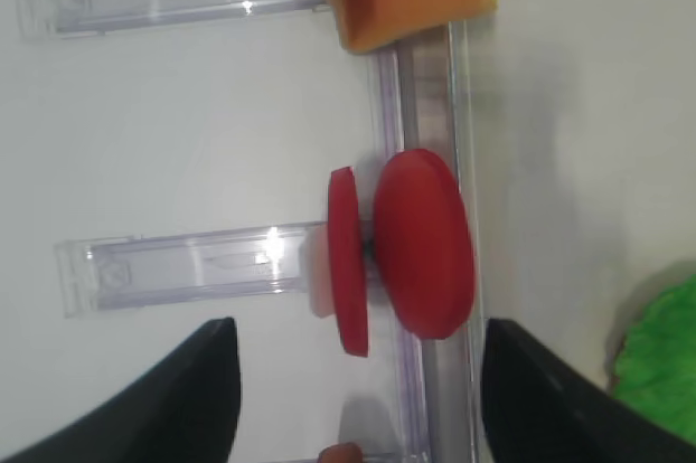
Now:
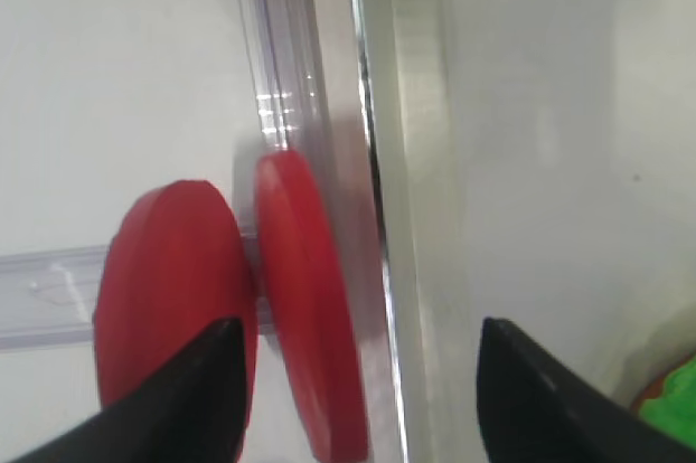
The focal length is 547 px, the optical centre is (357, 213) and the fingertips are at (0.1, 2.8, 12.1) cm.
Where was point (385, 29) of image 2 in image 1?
[464, 101]
